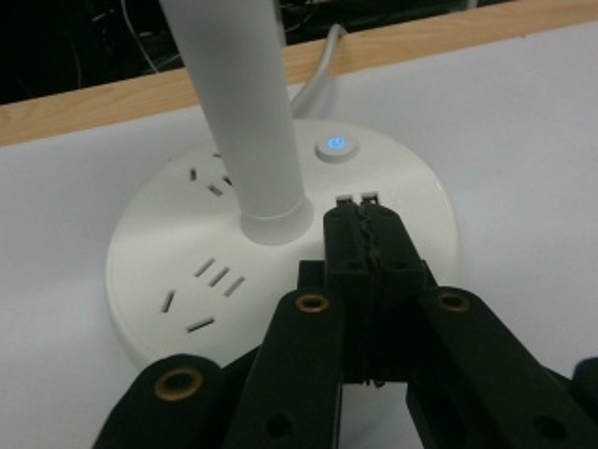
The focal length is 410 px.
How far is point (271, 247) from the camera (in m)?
0.128
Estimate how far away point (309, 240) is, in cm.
12.9
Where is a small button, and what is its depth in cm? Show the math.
Position in the image: (337, 146)
Edge pixels: (316, 147), (357, 147)
Apparent size = 357 − 316 = 41 px
Actual size ≈ 1.6 cm
Depth = focal length × actual size / apparent size = 410 × 1.6 / 41 = 16.0 cm
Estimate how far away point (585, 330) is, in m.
0.131
